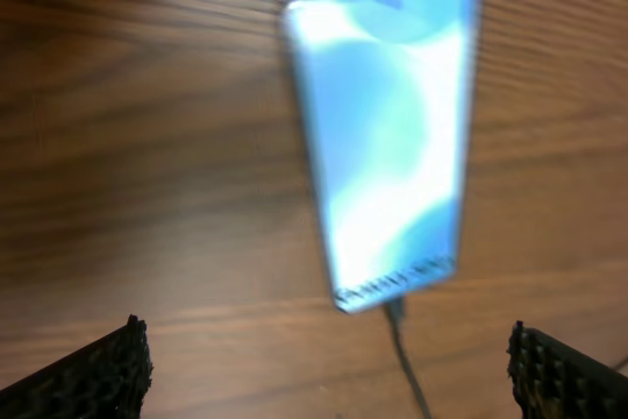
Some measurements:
The approach-axis offset between the TCP and the phone at (382, 51) is 8.4 cm.
Compared with the fingertips, the phone at (382, 51) sits off to the side by 2.0 cm to the right.
To line up on the phone at (382, 51), the camera view shows the gripper should go up.
